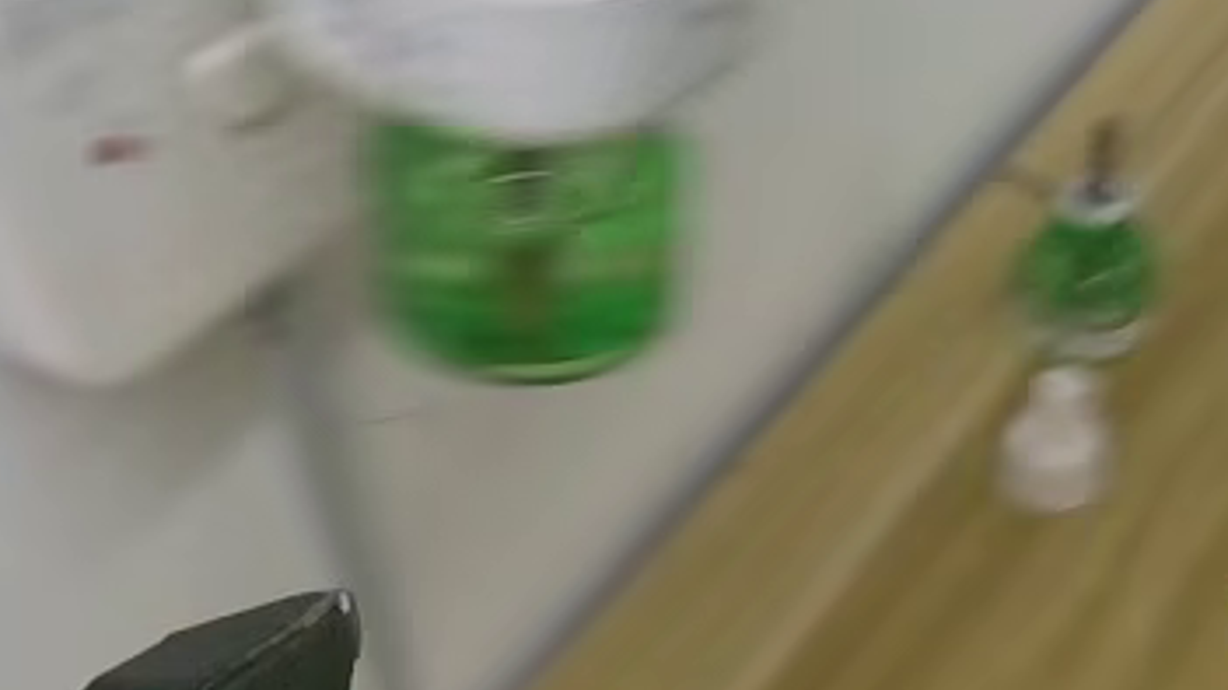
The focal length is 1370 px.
> Seen from the camera, does reaching the small white cap at column 1054, row 446 from its right put the hand between the green bottle at column 526, row 253 and the small white cap at column 1054, row 446?
No
> Claim one: the small white cap at column 1054, row 446 sits left of the green bottle at column 526, row 253. Claim two: the small white cap at column 1054, row 446 sits right of the green bottle at column 526, row 253. Which claim is false, the second claim or the first claim?
The first claim
> Does the small white cap at column 1054, row 446 miss out on being the more distant of it and the green bottle at column 526, row 253 from the lens?
No
